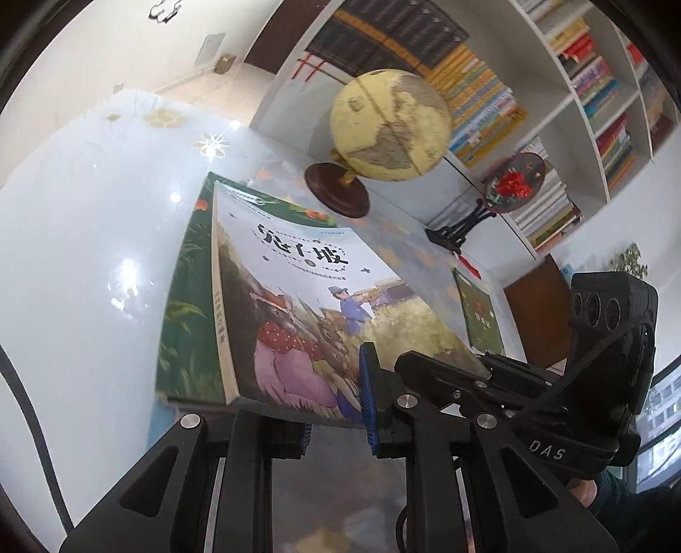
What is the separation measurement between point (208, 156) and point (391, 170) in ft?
0.889

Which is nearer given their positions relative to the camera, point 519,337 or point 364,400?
point 364,400

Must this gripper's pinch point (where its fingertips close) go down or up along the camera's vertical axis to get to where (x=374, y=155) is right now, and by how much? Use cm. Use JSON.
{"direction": "up", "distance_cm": 20.6}

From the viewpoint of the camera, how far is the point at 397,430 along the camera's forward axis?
0.235 ft

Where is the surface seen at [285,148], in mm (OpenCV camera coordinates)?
(-101, -265, 456)

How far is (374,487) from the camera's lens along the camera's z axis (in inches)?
7.89

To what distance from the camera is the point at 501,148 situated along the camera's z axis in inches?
18.84

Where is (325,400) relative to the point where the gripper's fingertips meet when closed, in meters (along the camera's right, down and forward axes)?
(-0.004, 0.008, -0.041)

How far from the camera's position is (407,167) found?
0.328 m

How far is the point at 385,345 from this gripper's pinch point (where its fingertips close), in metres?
0.038

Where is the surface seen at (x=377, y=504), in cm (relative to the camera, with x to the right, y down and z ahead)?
(4.0, 22.1, 19.0)

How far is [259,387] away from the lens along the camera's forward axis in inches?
2.83

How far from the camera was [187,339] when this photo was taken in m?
0.149

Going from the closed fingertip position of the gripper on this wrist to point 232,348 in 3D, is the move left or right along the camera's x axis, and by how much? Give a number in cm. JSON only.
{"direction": "left", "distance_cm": 3.3}

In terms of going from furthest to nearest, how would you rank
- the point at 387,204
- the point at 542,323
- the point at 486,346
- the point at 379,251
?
the point at 542,323 → the point at 387,204 → the point at 486,346 → the point at 379,251

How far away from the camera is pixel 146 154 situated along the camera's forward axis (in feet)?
0.842

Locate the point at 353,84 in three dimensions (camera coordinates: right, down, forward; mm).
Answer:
(22, -280, 289)

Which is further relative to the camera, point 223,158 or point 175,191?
point 223,158

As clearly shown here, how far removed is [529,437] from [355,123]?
1.178 ft

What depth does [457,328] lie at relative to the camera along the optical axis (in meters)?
0.455

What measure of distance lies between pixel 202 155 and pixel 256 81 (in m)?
3.478

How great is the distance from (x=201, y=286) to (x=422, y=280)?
38.3cm

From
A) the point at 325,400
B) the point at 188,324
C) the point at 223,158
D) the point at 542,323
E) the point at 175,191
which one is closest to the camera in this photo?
the point at 325,400

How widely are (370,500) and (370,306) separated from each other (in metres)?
0.197

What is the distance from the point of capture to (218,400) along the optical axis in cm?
14.4

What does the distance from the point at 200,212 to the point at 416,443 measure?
0.760 ft

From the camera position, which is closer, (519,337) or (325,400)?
(325,400)
